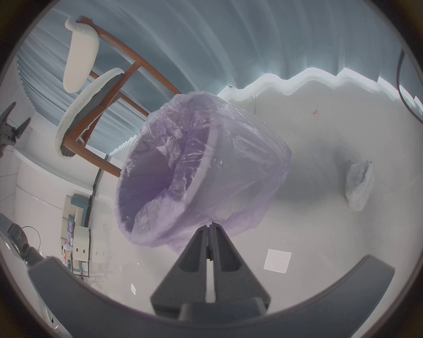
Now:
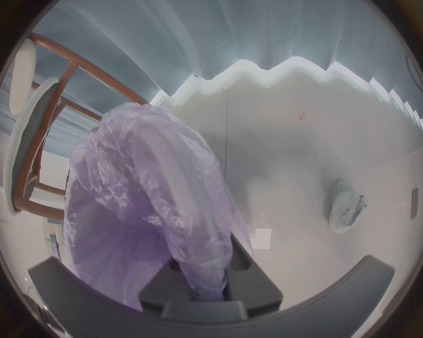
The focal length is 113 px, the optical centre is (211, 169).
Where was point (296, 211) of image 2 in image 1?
[314, 187]
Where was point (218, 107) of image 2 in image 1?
[248, 110]
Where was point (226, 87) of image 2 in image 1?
[254, 95]
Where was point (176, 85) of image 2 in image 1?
[214, 93]
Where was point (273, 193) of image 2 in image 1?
[292, 172]
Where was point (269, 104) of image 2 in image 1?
[289, 106]
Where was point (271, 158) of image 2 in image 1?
[290, 144]
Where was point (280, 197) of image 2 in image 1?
[298, 175]
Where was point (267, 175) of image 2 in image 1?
[287, 157]
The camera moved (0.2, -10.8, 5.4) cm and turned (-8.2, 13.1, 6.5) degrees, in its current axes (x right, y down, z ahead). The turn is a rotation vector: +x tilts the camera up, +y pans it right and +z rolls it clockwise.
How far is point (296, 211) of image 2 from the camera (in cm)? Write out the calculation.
In image 1: (314, 187)
Lens distortion: too large to triangulate
Depth by eye ~ 20.6 cm
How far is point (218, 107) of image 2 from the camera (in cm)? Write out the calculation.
In image 1: (248, 110)
Lens distortion: too large to triangulate
Depth by eye ~ 34.9 cm
